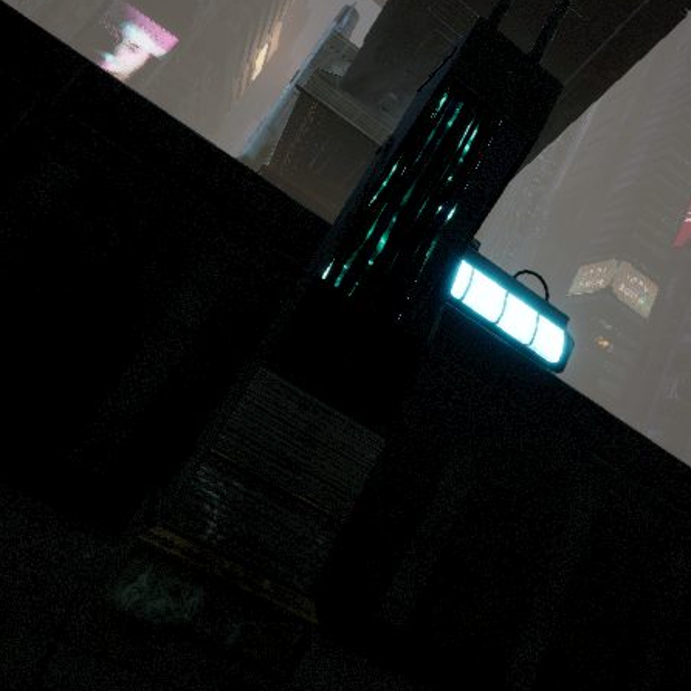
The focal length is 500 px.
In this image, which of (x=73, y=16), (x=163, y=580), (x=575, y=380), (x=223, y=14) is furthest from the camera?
(x=575, y=380)

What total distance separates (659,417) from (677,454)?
203 inches

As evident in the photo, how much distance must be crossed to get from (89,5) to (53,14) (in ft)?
13.4

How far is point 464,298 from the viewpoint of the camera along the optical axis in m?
3.17

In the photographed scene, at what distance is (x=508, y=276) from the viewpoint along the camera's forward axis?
335 centimetres

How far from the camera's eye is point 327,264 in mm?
2164

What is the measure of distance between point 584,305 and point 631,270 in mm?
8947

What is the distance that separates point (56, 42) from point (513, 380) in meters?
3.37

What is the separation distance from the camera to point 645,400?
7324 centimetres

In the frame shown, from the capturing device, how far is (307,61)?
17.4m

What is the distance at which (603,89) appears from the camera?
1060 centimetres

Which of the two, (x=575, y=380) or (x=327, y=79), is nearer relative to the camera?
(x=327, y=79)

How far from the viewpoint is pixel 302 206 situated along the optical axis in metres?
2.91

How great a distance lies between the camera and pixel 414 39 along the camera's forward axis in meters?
10.6

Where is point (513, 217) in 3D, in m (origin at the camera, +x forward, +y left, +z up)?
(68.76, -23.79, 18.44)

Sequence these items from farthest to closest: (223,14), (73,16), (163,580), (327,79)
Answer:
(223,14), (73,16), (327,79), (163,580)

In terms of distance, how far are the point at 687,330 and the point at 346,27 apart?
76.6 meters

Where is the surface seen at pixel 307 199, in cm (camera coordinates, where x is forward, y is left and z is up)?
(1820, 145, 561)

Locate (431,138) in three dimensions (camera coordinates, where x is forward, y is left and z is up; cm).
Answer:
(261, -47, 115)

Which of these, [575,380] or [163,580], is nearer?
[163,580]

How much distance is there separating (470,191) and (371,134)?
1038 cm

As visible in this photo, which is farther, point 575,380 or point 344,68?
point 575,380

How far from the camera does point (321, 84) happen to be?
38.4ft
